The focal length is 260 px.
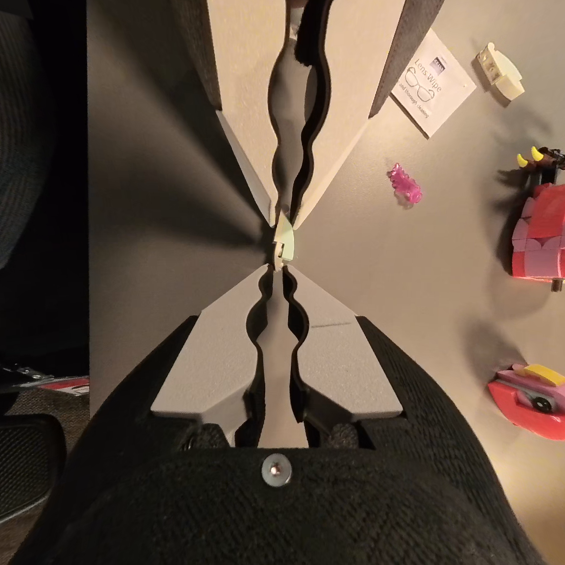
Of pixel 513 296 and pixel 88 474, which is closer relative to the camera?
pixel 88 474

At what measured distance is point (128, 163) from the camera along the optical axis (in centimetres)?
14.4

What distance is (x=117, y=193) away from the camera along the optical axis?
14.3cm

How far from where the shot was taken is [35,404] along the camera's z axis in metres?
0.68

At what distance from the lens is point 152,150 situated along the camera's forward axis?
0.15 m

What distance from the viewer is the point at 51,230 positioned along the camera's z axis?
0.688 feet

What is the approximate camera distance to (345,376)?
0.07m

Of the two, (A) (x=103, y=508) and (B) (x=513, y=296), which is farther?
(B) (x=513, y=296)

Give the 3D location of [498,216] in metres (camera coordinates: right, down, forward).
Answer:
(0.149, -0.045, 0.183)

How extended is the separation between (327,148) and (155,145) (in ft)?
0.32

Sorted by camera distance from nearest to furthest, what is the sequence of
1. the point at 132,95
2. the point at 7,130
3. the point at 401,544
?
the point at 401,544
the point at 132,95
the point at 7,130

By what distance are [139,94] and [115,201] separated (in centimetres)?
6.0

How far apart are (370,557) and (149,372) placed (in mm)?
65

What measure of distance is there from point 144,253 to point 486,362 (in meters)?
0.23

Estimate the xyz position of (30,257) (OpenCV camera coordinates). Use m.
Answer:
(-0.202, -0.019, 0.205)

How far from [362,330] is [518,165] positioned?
19.4 centimetres

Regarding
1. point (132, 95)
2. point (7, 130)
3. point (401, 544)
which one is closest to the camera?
point (401, 544)

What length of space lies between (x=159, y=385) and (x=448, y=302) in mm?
180

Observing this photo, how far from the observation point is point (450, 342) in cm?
17.5

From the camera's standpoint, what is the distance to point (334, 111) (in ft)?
0.35

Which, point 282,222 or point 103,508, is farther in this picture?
point 282,222

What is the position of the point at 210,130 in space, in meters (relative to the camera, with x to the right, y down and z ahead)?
(-0.042, -0.088, 0.152)

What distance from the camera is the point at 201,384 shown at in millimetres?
70
